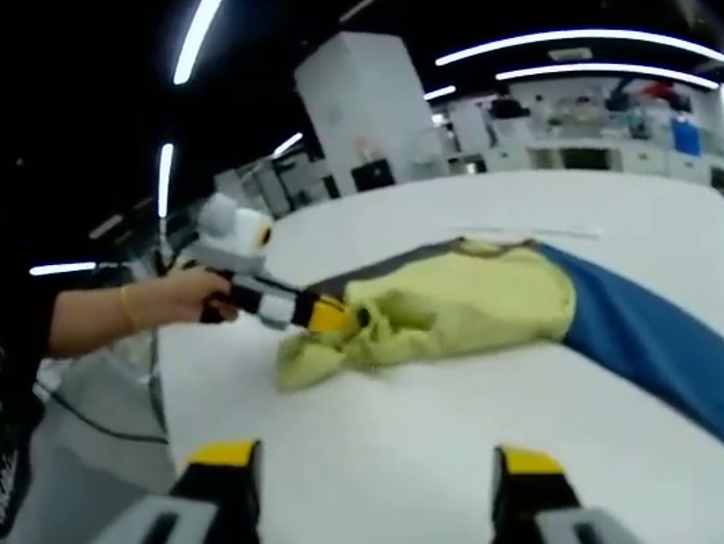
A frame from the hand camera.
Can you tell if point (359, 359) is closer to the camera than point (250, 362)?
Yes.
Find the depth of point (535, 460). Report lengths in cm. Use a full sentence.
Seen from the camera, point (535, 460) lies at a depth of 7.2cm.
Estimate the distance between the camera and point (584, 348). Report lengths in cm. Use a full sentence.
Seen from the camera, point (584, 348) lies at a depth of 17.5cm.
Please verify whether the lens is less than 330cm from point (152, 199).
No.
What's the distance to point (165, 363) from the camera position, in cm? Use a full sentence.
From the look of it, point (165, 363) is 45.9cm from the camera.
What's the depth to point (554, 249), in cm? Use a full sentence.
From the look of it, point (554, 249) is 32.0cm from the camera.
